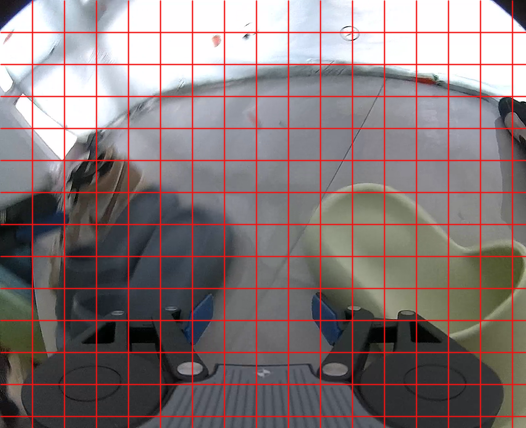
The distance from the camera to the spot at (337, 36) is 0.299 m.
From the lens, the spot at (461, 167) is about 0.184 m away.
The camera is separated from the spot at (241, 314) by 0.188 m.
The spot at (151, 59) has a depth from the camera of 0.570 m.
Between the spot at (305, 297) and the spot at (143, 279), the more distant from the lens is the spot at (143, 279).
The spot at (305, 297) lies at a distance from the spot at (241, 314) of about 0.052 m.
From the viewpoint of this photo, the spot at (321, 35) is 0.312 m away.
